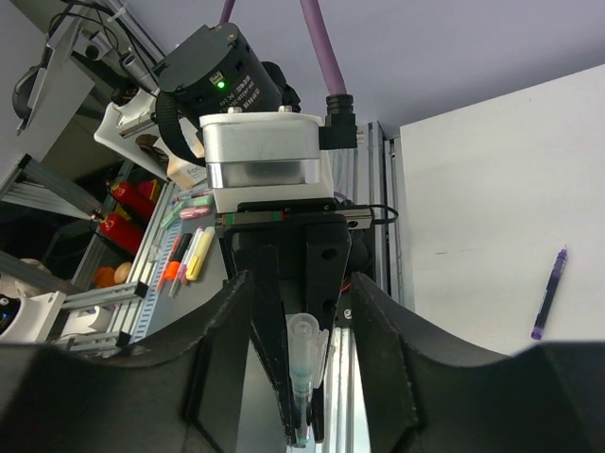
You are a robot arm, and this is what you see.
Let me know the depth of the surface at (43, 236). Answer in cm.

247.5cm

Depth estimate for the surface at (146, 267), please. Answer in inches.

31.9in

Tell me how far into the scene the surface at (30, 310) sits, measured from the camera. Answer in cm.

81.7cm

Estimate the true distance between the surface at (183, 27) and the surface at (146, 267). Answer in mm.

488mm

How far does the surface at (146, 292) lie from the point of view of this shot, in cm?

76.7cm

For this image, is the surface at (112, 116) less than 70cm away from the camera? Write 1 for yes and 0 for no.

0

